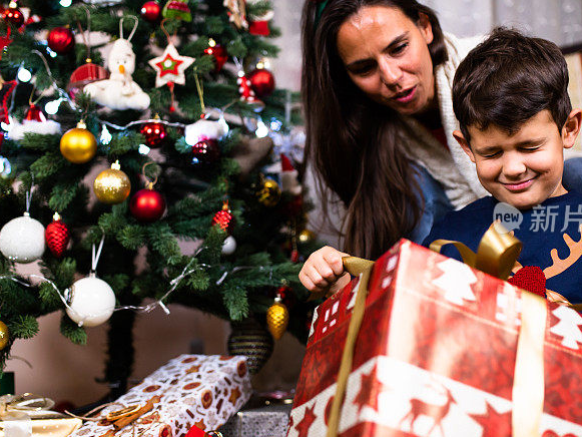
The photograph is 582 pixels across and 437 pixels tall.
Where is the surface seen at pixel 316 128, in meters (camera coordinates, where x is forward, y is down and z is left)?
(1.42, -0.21, -0.06)

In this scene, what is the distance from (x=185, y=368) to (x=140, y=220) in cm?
34

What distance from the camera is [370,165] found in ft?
4.67

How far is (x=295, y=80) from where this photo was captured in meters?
2.14

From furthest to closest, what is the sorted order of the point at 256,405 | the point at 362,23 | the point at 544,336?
the point at 256,405
the point at 362,23
the point at 544,336

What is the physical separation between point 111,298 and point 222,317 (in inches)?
12.1

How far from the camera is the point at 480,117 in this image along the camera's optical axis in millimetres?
873

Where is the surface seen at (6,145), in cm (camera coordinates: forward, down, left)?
(141, -17, 66)

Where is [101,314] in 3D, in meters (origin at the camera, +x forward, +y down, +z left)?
(1.23, 0.19, 0.38)

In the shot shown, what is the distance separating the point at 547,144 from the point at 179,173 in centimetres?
96

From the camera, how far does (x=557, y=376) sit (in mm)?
568

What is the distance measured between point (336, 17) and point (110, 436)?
92 cm

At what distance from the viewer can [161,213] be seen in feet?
4.41

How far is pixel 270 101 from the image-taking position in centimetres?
166

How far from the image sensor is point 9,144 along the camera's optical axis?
1415mm

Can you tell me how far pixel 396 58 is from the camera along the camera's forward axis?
1239 mm

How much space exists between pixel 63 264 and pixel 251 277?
0.40 meters

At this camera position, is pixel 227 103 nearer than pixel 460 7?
Yes

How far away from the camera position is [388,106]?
4.59 ft

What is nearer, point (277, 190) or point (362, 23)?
point (362, 23)

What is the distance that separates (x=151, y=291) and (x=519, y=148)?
0.88m

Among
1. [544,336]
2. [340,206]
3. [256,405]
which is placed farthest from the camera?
[340,206]

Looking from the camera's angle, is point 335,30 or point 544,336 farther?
point 335,30
